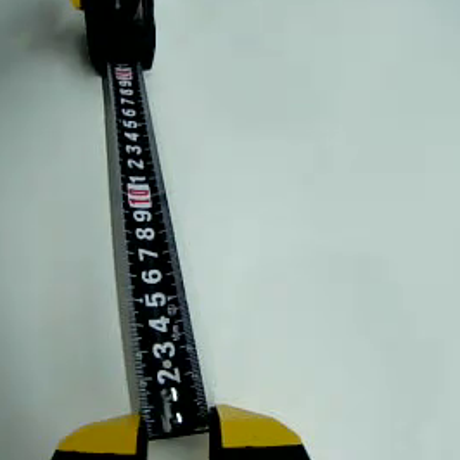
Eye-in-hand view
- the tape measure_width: 1 inch.
